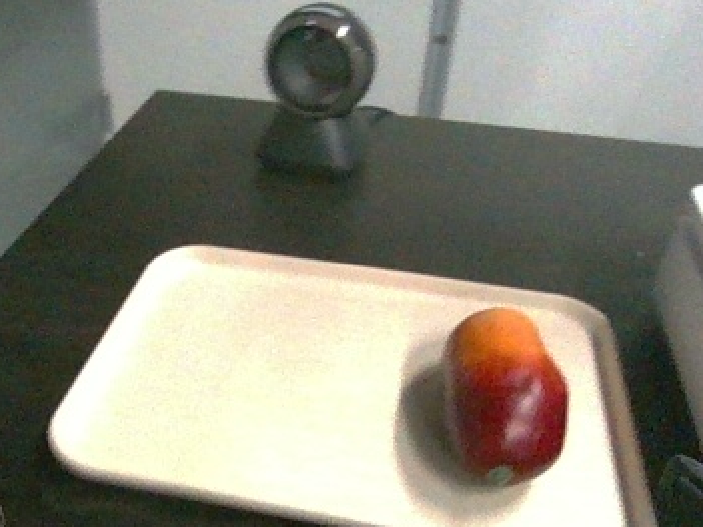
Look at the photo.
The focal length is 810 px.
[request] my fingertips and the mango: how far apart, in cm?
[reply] Approximately 30.6 centimetres.
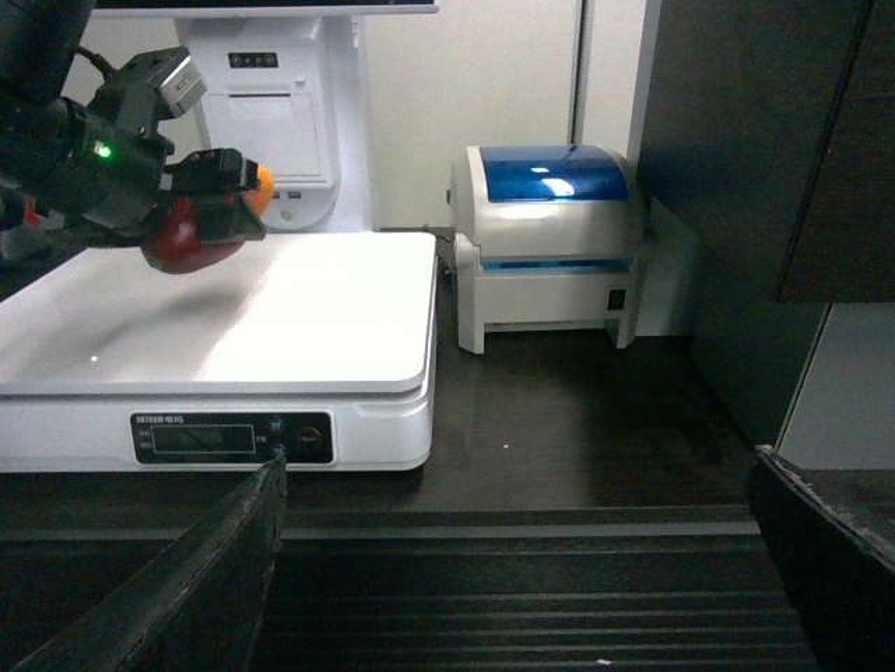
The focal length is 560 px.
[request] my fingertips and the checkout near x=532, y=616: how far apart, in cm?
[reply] Approximately 37.3 centimetres.
